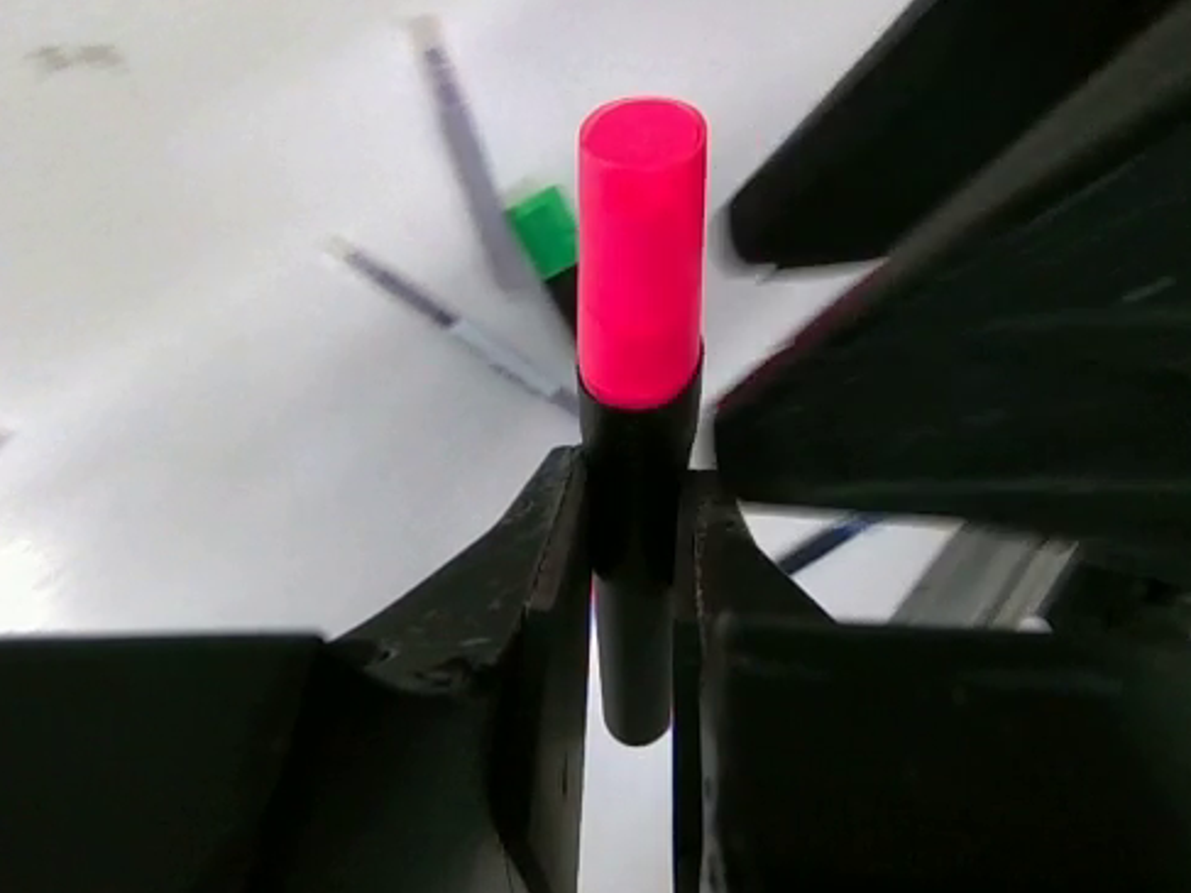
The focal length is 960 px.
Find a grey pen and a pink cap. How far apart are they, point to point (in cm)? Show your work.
Grey pen: pixel (507, 260), depth ~ 38.6 cm
Pink cap: pixel (641, 145), depth ~ 11.0 cm
Gap across the image ~ 6.7 cm
Depth gap = 38.6 - 11.0 = 27.6 cm
Straight-line distance = sqrt(gap across the image**2 + depth gap**2) = sqrt(6.7**2 + 27.6**2) = 28.4 cm
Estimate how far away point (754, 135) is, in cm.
47.0
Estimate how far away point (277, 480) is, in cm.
33.2
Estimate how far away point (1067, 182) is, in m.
0.088
